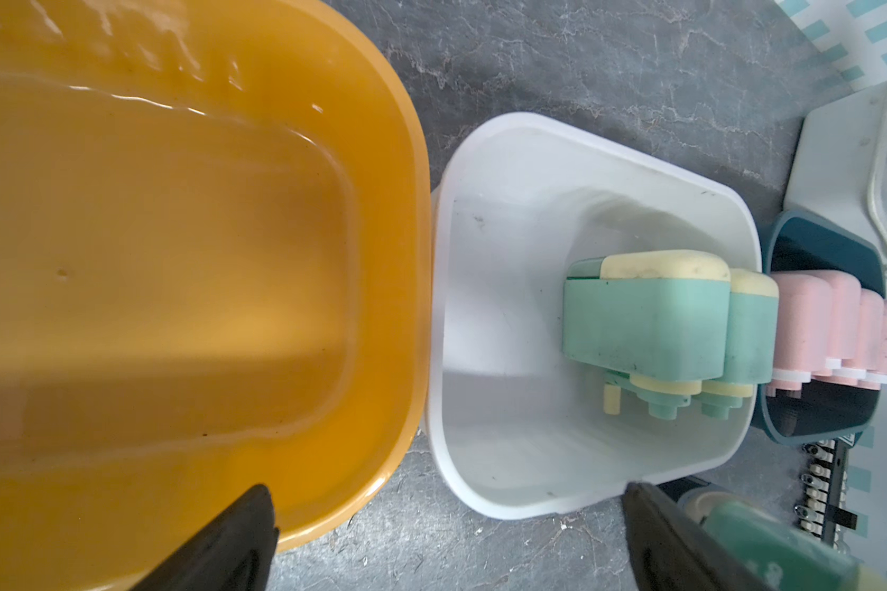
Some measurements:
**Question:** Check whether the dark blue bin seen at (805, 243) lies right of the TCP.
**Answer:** Yes

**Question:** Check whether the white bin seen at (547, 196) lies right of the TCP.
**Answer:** Yes

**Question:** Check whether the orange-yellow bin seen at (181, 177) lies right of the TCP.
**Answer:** No

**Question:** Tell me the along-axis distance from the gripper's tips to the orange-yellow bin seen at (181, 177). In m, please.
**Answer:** 0.091 meters

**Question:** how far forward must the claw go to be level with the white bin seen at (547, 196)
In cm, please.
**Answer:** 16.4 centimeters

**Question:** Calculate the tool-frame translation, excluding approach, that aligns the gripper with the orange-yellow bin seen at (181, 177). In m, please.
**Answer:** Left by 0.109 meters and up by 0.067 meters

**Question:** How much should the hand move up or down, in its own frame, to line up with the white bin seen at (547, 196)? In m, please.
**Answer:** Up by 0.046 meters

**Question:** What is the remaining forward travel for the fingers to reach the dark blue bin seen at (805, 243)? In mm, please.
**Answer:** 249 millimeters

